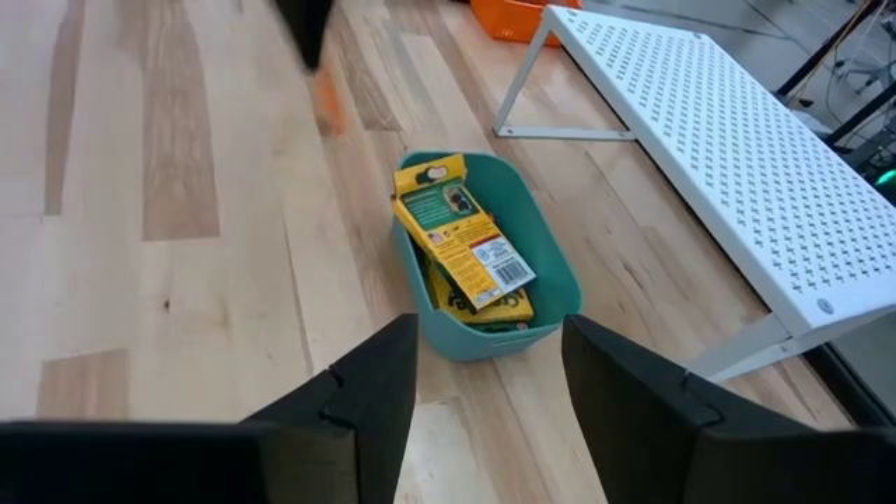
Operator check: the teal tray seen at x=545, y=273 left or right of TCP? right
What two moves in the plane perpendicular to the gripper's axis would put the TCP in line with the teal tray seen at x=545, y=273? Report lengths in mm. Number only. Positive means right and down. [61, 76]
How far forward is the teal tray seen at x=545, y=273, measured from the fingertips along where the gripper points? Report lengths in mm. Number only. 218
